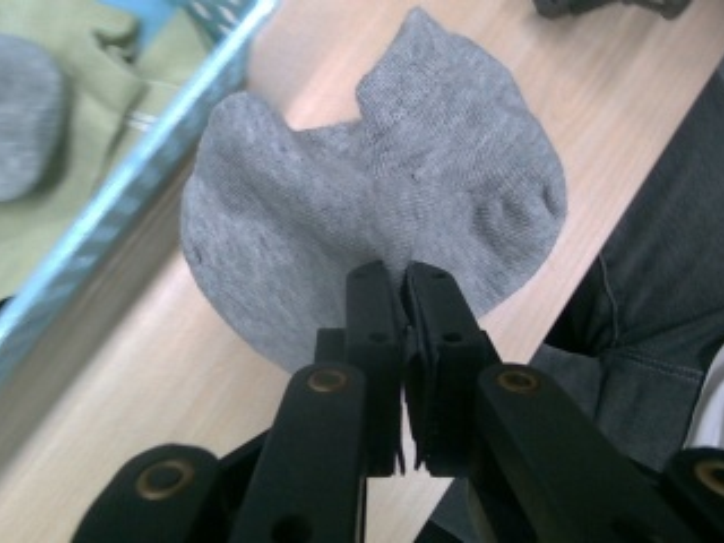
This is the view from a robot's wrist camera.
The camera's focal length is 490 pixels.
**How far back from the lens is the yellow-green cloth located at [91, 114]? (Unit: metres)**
0.206 m

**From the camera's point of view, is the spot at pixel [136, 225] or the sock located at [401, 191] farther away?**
the spot at pixel [136, 225]

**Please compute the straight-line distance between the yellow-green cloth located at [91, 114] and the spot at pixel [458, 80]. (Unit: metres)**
0.157 m

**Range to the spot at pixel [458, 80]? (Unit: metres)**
0.142 m

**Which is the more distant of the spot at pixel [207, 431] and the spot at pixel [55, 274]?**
the spot at pixel [207, 431]

